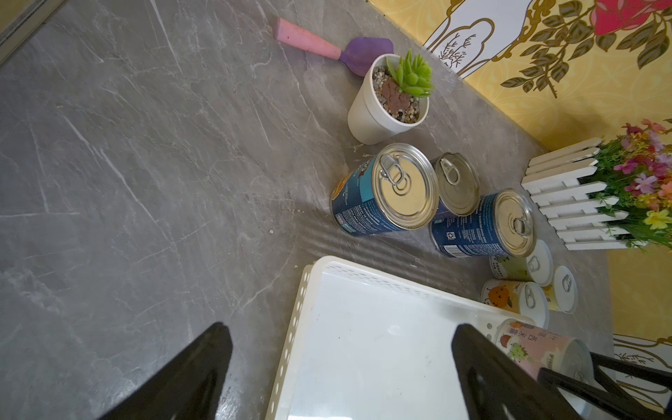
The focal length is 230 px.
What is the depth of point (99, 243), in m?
0.22
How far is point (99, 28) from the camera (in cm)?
25.0
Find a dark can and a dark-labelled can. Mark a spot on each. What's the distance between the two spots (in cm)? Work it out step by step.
Dark can: pixel (453, 169), depth ≈ 28.0 cm
Dark-labelled can: pixel (495, 231), depth ≈ 28.8 cm
Difference in the image plane ≈ 8.9 cm
Depth difference = 28.8 − 28.0 = 0.8 cm
Straight-line distance = √(difference in the image plane² + depth difference²) = √(8.9² + 0.8²) = 8.9 cm
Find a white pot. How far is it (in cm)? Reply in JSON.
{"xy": [374, 126], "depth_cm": 30.7}
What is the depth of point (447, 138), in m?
0.45
